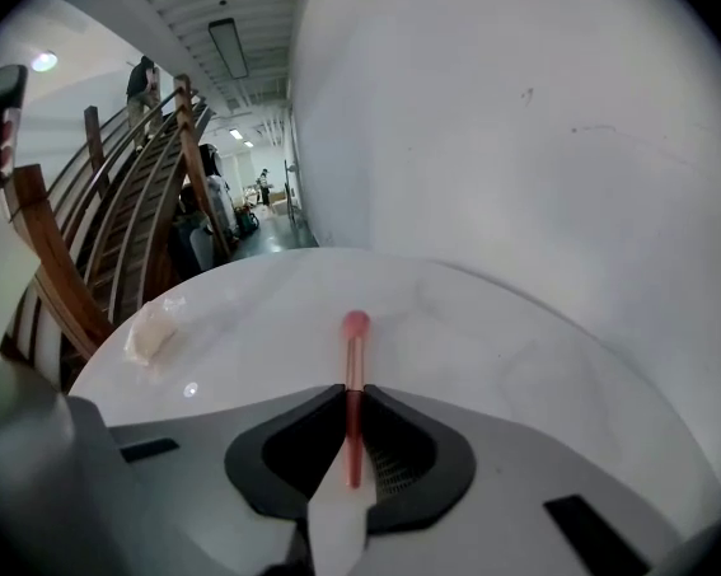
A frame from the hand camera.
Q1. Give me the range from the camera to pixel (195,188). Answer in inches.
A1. approx. 66.4 inches

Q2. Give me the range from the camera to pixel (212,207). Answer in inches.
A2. approx. 76.4 inches

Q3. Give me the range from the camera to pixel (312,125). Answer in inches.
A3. approx. 41.8 inches

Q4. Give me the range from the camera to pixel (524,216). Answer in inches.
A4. approx. 6.6 inches

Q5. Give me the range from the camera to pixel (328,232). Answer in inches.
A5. approx. 54.4 inches

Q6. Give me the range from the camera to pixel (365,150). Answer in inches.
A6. approx. 19.3 inches

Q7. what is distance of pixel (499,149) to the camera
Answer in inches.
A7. approx. 6.6 inches

